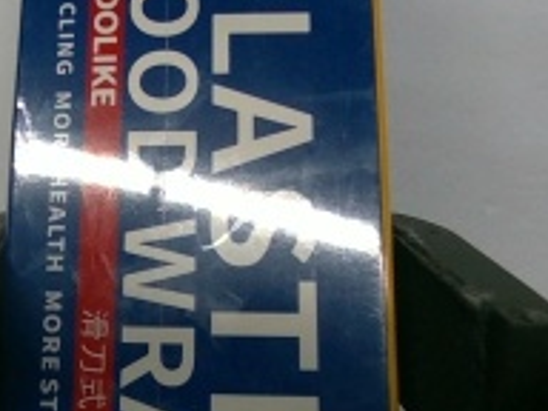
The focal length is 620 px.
how far away is the spot at (115, 58) from the camera in this shot
A rough figure will do. -> 9 cm
What distance separates the spot at (38, 89) from the spot at (195, 101)? A rough figure will do. -> 2 cm
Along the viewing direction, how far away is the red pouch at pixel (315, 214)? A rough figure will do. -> no red pouch visible
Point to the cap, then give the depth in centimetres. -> no cap visible
Where in the image do you see the box, and how far from the camera (in centimetres)? -> (198, 238), 8 cm
